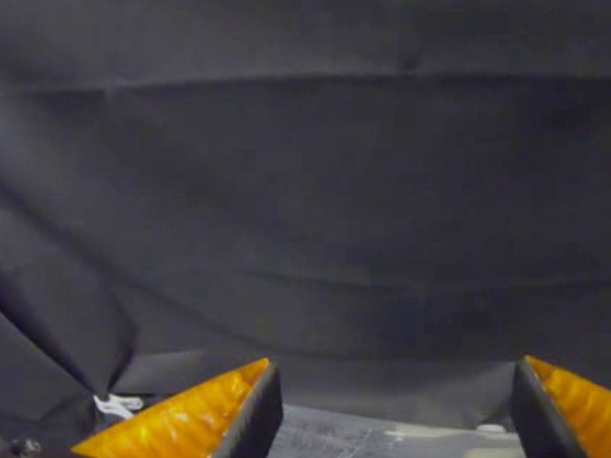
Prompt: Check which of the surface at (513, 249) and the surface at (107, 231) is farther from the camera.
Options: the surface at (107, 231) | the surface at (513, 249)
Response: the surface at (107, 231)

Prompt: The surface at (473, 219) further away than the surface at (20, 268)?
Options: No | Yes
Response: No

Prompt: Where along the depth axis is the surface at (309, 144), counting from the camera?
Options: 0.655 metres | 2.263 metres | 1.218 metres | 0.352 metres
Response: 0.352 metres

Prompt: How far does the camera sit from the surface at (417, 219)?
Options: 0.382 metres | 1.027 metres | 0.626 metres | 1.684 metres
Response: 0.382 metres

Prompt: I want to know how far the surface at (513, 249) is from the surface at (107, 231).
Options: 0.267 metres | 0.467 metres | 0.816 metres
Response: 0.467 metres

Prompt: what depth is the surface at (356, 117) at
Options: 0.173 metres | 0.320 metres
Response: 0.320 metres

Prompt: The surface at (417, 219) and the surface at (356, 117): distance?
Options: 0.083 metres | 0.118 metres
Response: 0.118 metres

Prompt: Between the surface at (309, 144) and the surface at (20, 268), how far is it?
Options: 0.649 metres | 1.174 metres
Response: 0.649 metres

